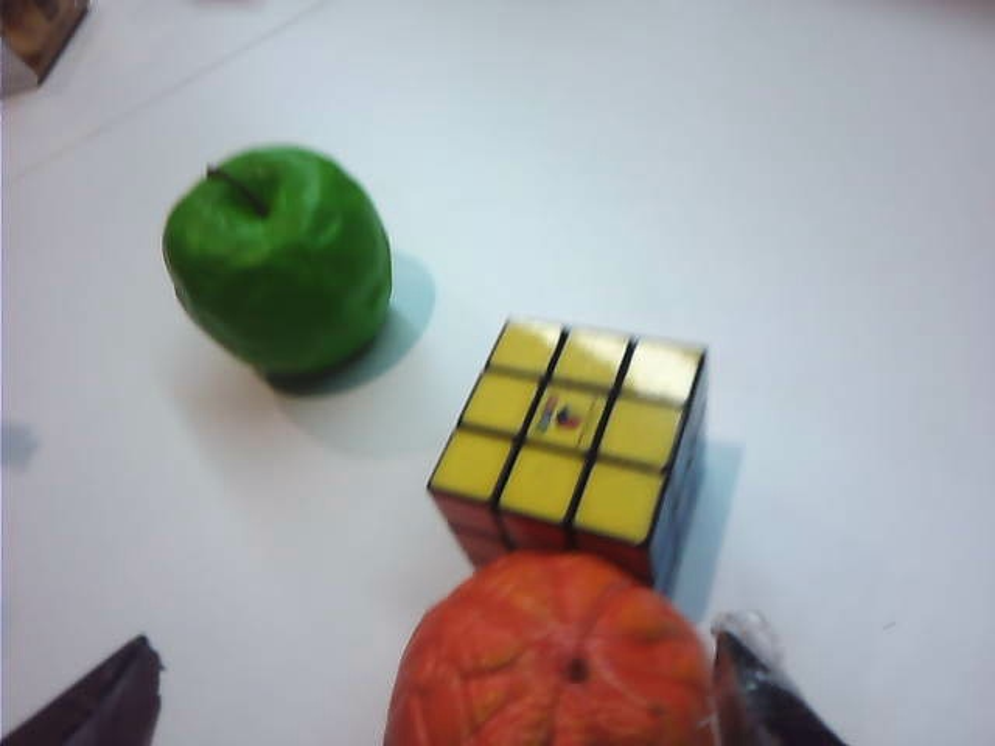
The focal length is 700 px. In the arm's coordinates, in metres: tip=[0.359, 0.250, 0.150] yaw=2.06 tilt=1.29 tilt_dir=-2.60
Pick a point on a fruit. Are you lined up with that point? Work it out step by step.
Fruit: pixel (551, 648)
Spot straight below the gripper: (502, 737)
Offset right in the image ≈ 0.009 m
Offset up in the image ≈ 0.015 m
Image right, in the arm's axes = (cos(yaw), sin(yaw)) = (cos(2.06), sin(2.06)) = (-0.470, 0.883)
Image up, in the arm's axes = (-sin(yaw), cos(yaw)) = (-0.883, -0.470)
Move = offset right × image right + offset up × image up = 0.009 × (-0.470, 0.883) + 0.015 × (-0.883, -0.470) = (-0.017, 0.001) m
New position = tip + move = (0.359, 0.250) + (-0.017, 0.001) = (0.342, 0.251) m
Length of the move = √((-0.017)² + 0.001²) = 0.017 m
Lined up (within 0.02 m)? 0.017 < 0.02, so yes
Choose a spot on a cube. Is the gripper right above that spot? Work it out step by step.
Cube: pixel (571, 451)
Spot straight below the gripper: (502, 737)
Offset right in the image ≈ 0.015 m
Offset up in the image ≈ 0.064 m
Image right, in the arm's axes = (cos(yaw), sin(yaw)) = (cos(2.06), sin(2.06)) = (-0.470, 0.883)
Image up, in the arm's axes = (-sin(yaw), cos(yaw)) = (-0.883, -0.470)
Move = offset right × image right + offset up × image up = 0.015 × (-0.470, 0.883) + 0.064 × (-0.883, -0.470) = (-0.064, -0.017) m
New position = tip + move = (0.359, 0.250) + (-0.064, -0.017) = (0.295, 0.233) m
Length of the move = √((-0.064)² + (-0.017)²) = 0.066 m
Lined up (within 0.02 m)? 0.066 ≥ 0.02, so no
